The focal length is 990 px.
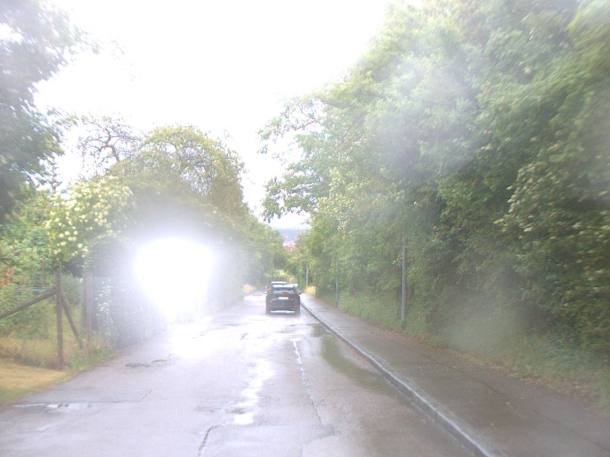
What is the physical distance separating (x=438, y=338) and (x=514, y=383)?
25.0 feet

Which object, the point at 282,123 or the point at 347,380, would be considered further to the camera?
the point at 282,123

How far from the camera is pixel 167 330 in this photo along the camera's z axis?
30223mm

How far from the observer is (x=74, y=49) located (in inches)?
447

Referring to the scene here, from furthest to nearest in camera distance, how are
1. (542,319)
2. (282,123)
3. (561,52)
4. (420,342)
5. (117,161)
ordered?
(117,161) > (282,123) > (420,342) > (542,319) > (561,52)

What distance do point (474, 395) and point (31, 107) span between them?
614 centimetres

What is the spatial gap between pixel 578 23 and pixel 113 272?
1555cm

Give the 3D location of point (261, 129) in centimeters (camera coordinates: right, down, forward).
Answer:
(-150, -326, 3458)

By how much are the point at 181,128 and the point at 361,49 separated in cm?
3413

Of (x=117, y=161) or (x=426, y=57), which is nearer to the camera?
(x=426, y=57)

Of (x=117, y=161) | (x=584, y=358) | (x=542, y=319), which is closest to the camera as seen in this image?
(x=584, y=358)

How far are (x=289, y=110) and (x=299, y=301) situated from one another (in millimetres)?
16939

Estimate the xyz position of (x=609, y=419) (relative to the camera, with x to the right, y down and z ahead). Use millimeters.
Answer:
(2902, 1740, 9444)

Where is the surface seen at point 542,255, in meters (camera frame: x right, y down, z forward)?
(3.01, 0.33, 12.62)

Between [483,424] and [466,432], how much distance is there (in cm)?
32

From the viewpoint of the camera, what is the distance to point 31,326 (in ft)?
61.7

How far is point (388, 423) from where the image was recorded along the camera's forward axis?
33.8 feet

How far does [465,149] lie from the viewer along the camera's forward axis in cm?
1376

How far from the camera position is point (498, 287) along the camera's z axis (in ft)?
52.3

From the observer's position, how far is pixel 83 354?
55.6ft

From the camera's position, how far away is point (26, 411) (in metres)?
11.4

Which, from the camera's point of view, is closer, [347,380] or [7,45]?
[7,45]

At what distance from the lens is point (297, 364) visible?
1816 centimetres
